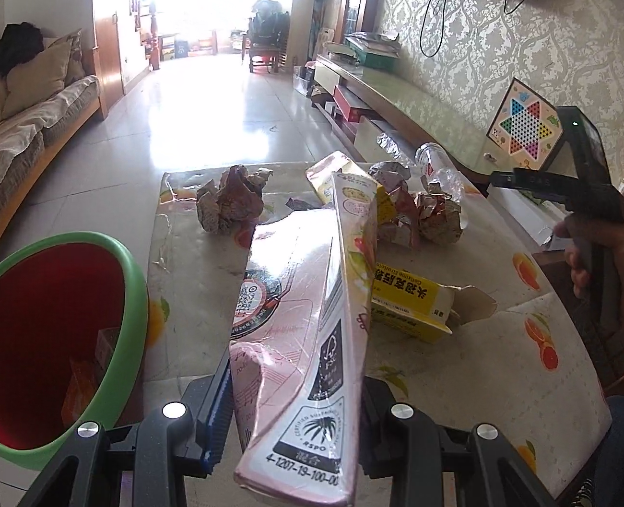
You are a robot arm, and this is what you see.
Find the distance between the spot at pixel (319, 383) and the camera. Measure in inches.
Approximately 3.1 inches
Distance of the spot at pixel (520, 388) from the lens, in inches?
Approximately 8.9 inches
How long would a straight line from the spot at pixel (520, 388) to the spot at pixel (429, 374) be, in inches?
Approximately 4.7 inches
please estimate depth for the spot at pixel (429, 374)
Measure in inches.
Approximately 9.0 inches
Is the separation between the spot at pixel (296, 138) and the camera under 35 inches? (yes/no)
No
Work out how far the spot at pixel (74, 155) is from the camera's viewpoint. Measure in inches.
Approximately 48.8 inches
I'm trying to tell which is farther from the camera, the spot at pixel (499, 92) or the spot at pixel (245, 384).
The spot at pixel (499, 92)
